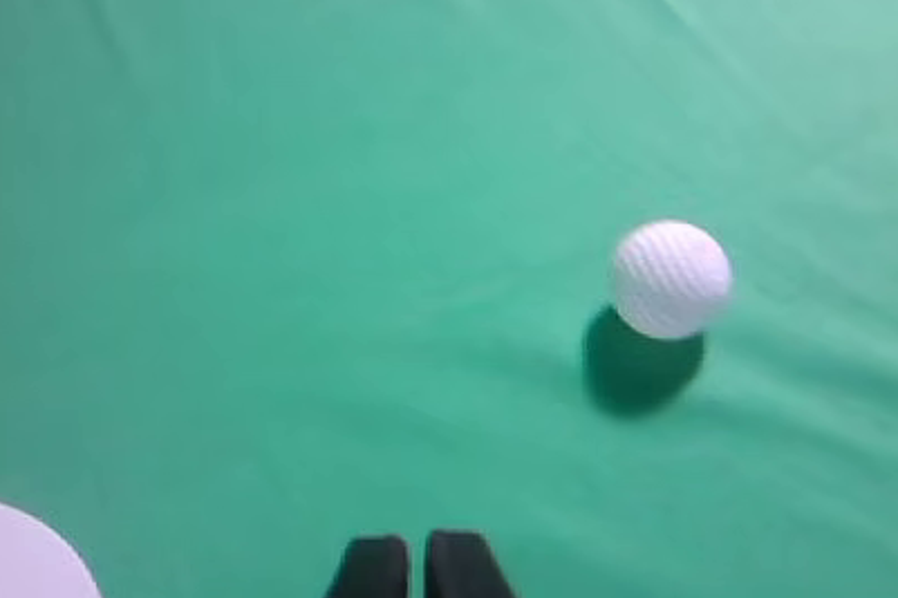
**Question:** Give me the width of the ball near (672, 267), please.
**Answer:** 3.8 centimetres

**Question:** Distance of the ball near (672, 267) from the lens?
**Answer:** 35.5 centimetres

